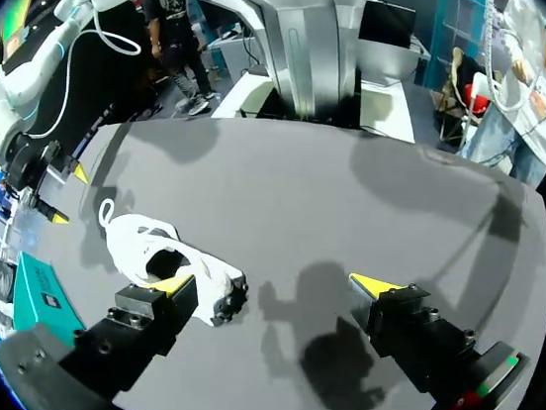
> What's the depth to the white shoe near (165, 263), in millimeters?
314 mm
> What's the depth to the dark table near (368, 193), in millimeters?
304 mm
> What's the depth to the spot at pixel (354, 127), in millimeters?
697 mm
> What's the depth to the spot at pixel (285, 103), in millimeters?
769 mm
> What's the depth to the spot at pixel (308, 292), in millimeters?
257 mm
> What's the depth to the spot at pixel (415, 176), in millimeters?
299 mm
